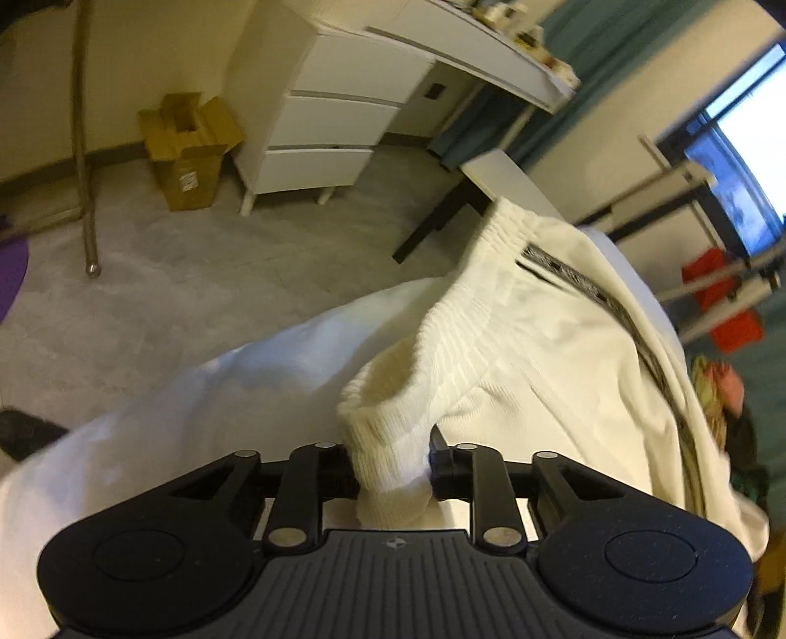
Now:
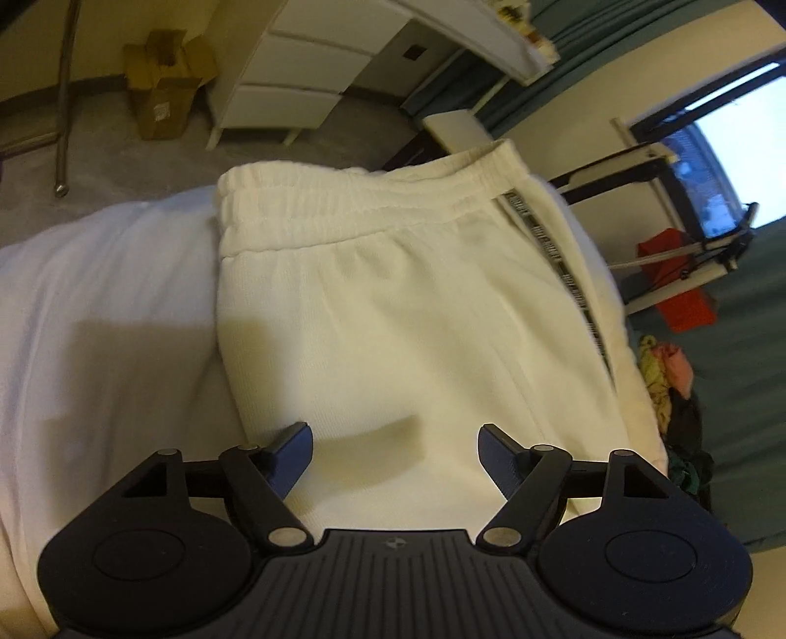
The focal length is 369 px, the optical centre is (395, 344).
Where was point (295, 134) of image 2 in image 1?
[330, 192]
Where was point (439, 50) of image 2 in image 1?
[459, 86]
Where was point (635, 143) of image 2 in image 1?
[666, 160]
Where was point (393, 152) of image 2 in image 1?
[431, 200]
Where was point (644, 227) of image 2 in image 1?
[687, 250]
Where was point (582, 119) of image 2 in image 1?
[610, 140]
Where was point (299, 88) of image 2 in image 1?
[329, 146]
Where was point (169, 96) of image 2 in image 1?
[195, 165]
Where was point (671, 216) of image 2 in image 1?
[711, 235]
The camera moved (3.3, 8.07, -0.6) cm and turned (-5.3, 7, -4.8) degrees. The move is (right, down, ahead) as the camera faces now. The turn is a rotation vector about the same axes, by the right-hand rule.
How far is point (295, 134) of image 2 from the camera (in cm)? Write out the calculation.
Same point in image 1: (330, 192)
Lens distortion: too large to triangulate
Depth by eye ≈ 108.8 cm
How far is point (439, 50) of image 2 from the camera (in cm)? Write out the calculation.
Same point in image 1: (459, 86)
Lens distortion: too large to triangulate
Depth by eye ≈ 134.9 cm
